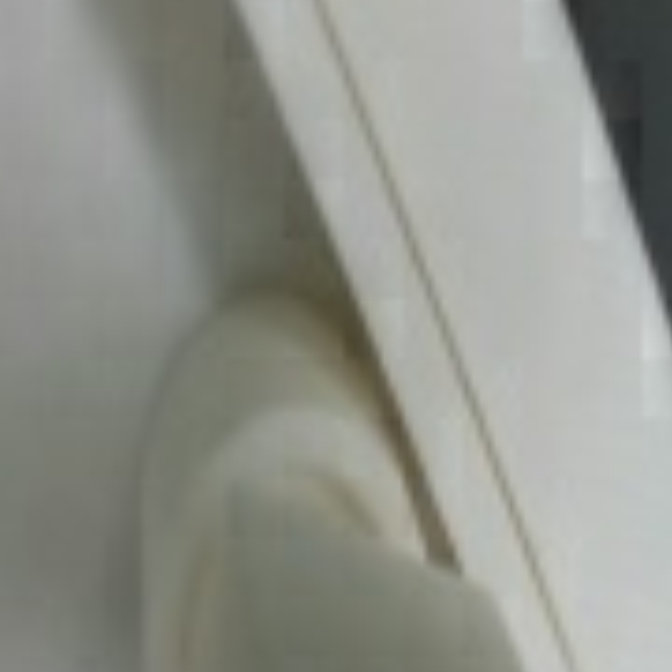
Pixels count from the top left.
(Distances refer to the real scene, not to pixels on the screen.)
Question: Length of the straight line joining pixel [354, 608] and pixel [504, 212]? Tell me briefly.
Answer: That's roughly 0.033 metres.

Question: Can you tell if pixel [235, 182] is closer to the camera than pixel [504, 212]? Return a boolean.
Answer: False

Question: Which sits closer to the camera, pixel [406, 138] or pixel [630, 63], in this frame? Tell me briefly.
Answer: pixel [406, 138]

